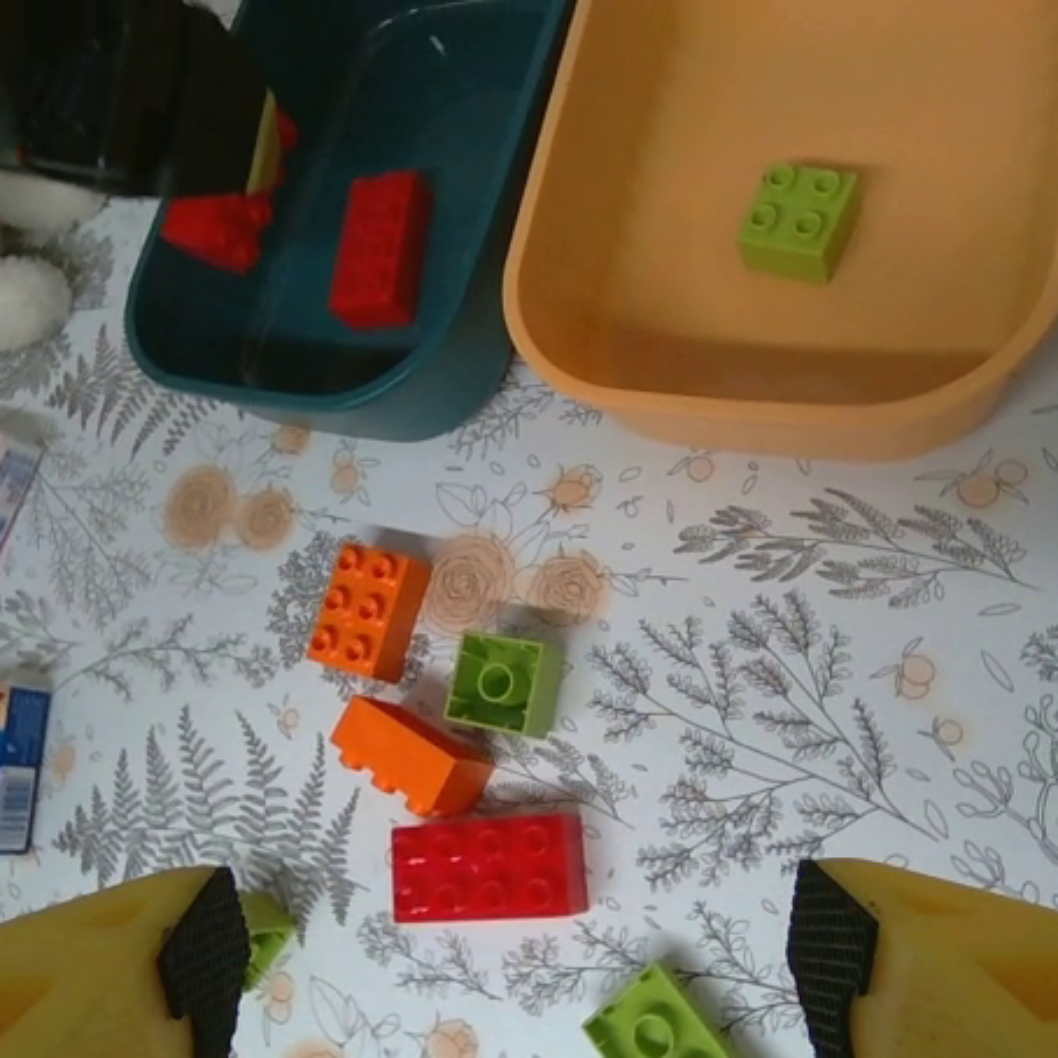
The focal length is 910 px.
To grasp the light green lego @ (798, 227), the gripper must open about 3.3 centimetres.
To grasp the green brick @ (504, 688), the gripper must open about 3.6 centimetres.
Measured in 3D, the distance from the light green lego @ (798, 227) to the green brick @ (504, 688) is 18.7 centimetres.
